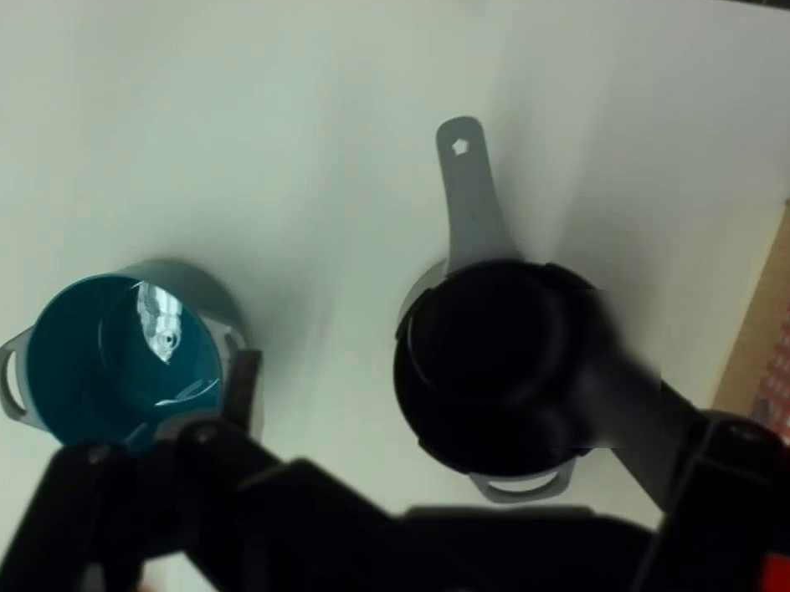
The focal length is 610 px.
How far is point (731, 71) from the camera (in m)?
0.345
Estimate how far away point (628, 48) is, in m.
0.350
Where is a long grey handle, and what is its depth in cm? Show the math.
Location: (481, 242)
Opposite edges: (452, 120), (482, 260)
Size in pixels = sqrt((482 - 452)**2 + (260 - 120)**2) = 143 px
Real size ~ 7.2 cm
Depth = focal length * real size / size in pixels = 610 * 7.2 / 143 = 30.7 cm
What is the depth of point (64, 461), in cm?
10.6
